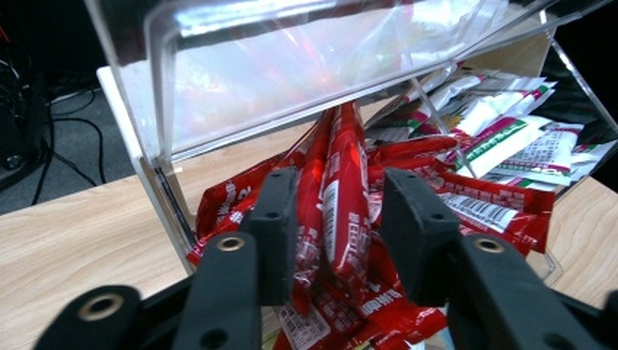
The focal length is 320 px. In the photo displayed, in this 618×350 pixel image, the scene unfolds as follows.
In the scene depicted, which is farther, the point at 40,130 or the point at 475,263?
the point at 40,130

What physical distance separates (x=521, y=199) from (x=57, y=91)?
6.649 feet

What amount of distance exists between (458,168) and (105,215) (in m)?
0.388

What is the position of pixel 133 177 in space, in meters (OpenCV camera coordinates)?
(-0.231, 0.004, 0.416)

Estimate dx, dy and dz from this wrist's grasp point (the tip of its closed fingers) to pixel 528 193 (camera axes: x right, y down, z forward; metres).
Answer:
(0.078, 0.001, 0.013)

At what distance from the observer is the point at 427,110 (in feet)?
0.606

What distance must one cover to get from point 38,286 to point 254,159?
27.3 centimetres

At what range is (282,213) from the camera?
7.1cm

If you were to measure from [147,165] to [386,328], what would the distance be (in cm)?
8.9

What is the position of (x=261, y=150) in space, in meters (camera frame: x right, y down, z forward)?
(-0.068, -0.035, 0.469)

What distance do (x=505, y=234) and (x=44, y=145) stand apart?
5.493 feet

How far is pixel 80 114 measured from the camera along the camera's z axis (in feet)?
4.887

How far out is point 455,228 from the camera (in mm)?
70

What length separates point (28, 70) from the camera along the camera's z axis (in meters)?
1.406

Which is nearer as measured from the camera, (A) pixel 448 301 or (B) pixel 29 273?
(A) pixel 448 301

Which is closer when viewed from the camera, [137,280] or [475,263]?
[475,263]

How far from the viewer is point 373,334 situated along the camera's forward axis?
3.73 inches

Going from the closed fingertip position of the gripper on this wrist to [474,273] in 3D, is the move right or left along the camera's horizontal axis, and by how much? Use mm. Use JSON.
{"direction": "right", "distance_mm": 21}

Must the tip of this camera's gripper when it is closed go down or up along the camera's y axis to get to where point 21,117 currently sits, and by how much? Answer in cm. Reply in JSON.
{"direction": "up", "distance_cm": 23.7}

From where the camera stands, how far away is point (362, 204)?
8.9cm

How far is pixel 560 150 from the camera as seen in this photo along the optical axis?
7.15 inches

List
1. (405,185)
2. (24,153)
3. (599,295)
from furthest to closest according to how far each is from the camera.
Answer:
(24,153) → (599,295) → (405,185)

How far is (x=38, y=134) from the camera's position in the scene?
128.2 cm

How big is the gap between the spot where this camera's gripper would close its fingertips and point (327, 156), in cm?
1.4

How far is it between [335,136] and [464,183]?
6.4 cm

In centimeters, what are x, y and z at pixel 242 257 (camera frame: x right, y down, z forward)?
(-1.3, 1.6, 6.2)

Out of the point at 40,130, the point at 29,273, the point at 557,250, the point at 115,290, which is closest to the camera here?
the point at 115,290
